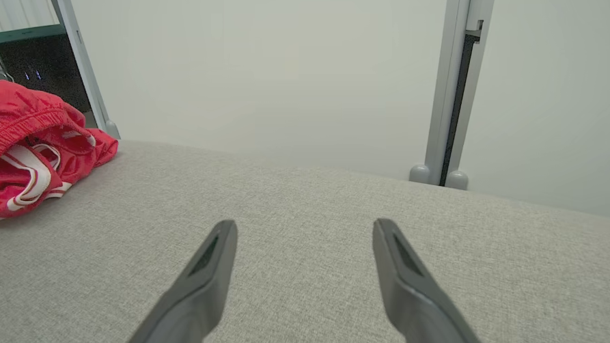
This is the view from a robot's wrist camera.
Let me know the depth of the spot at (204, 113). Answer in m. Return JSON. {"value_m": 0.892}
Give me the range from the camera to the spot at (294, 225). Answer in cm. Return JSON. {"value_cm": 28.3}
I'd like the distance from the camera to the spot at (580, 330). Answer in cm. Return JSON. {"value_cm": 18.3}
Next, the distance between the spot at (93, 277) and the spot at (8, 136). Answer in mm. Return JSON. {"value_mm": 186}
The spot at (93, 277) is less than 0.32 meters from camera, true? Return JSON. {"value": true}
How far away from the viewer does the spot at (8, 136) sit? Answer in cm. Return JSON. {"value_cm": 31.1}
